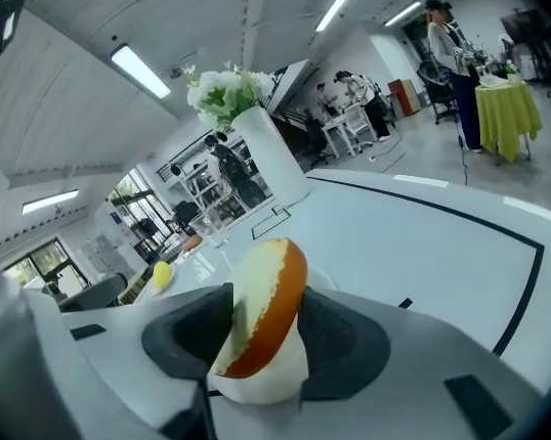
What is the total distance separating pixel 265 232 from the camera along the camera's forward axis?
0.331m

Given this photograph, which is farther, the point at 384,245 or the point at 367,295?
the point at 384,245

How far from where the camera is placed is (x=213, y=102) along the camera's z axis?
0.756 feet

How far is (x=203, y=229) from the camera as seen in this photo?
0.365 m

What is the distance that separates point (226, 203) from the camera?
2.915 meters

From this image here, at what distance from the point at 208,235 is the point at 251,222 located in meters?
0.122

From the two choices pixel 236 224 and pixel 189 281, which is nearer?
pixel 189 281

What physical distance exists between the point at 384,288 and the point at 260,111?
365mm

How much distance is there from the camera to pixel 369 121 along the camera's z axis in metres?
2.582

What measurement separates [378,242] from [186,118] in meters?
4.248

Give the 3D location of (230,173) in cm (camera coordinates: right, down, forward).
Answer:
(-56.1, -59.0, 184.6)

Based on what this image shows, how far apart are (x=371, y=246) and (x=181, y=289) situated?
0.386 metres

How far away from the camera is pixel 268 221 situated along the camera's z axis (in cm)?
36.9

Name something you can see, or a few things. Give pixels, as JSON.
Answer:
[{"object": "slice", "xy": [265, 300]}]

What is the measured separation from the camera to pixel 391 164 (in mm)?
1807

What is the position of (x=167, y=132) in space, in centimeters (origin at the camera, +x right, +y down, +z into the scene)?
(-255.5, -208.0, 283.7)

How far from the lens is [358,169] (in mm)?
2218

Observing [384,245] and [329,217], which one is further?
[329,217]
